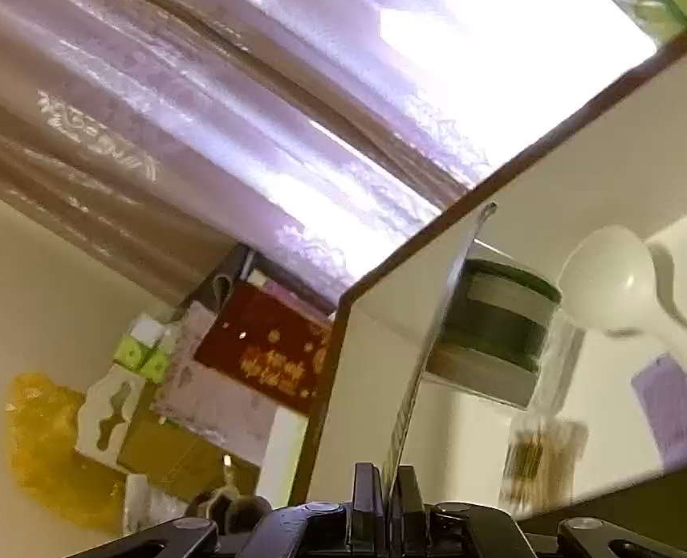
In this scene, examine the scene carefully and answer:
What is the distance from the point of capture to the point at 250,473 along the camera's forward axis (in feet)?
4.365

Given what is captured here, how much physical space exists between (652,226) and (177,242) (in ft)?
5.771

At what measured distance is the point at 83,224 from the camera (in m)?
1.957

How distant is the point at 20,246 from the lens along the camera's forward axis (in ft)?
6.370

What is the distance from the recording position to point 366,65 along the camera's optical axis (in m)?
1.409

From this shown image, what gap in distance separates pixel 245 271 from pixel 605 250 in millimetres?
1396

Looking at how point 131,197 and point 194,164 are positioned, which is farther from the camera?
point 131,197

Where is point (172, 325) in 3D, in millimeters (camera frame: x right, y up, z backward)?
(-462, -120, -1574)

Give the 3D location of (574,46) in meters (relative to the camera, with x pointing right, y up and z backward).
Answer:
(0.533, 0.561, -1.271)

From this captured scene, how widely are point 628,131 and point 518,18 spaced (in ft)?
3.541

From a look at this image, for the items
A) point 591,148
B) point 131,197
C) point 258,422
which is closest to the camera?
point 591,148

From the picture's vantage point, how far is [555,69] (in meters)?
1.321

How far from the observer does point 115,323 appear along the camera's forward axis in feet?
6.575

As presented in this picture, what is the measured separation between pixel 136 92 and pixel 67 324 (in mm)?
842

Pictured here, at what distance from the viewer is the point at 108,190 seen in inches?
72.14

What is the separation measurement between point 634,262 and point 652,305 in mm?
35

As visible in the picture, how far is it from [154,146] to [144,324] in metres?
0.519

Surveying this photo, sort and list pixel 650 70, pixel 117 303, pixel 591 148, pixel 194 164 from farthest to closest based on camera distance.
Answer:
1. pixel 117 303
2. pixel 194 164
3. pixel 591 148
4. pixel 650 70

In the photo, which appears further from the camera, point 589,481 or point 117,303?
point 117,303

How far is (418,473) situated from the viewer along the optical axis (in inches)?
17.84

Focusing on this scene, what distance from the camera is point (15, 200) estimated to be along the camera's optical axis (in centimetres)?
189.2

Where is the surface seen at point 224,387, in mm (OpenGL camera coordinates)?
(-293, -260, -1428)

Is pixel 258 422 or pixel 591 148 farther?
pixel 258 422
